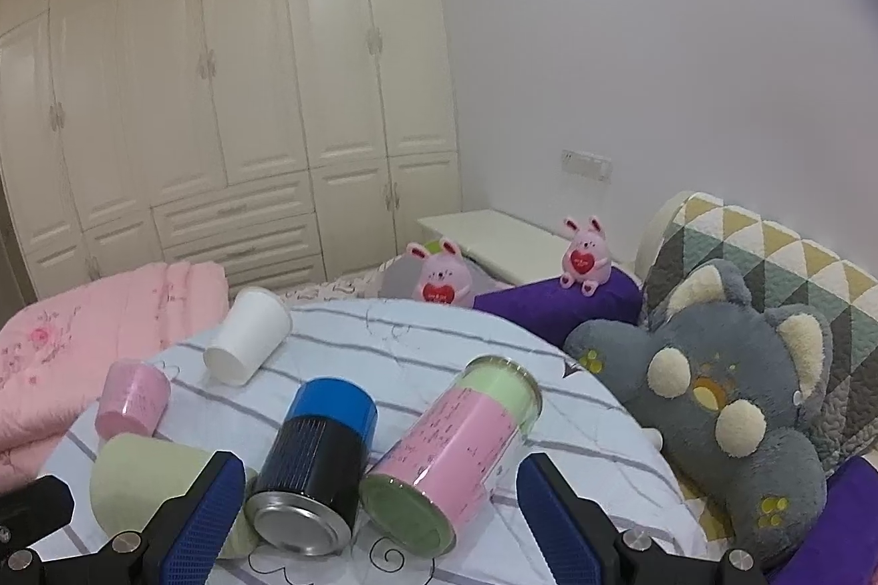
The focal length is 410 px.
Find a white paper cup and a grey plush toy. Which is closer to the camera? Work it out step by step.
White paper cup: pixel (254, 325), depth ≈ 39.7 cm
Grey plush toy: pixel (729, 382), depth ≈ 49.1 cm
Compare the depths: 39.7 < 49.1
Closer: white paper cup
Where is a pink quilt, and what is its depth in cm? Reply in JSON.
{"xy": [106, 313], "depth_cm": 104.8}
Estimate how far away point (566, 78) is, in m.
1.072
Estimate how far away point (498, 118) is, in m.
1.526
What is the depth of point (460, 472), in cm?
21.0
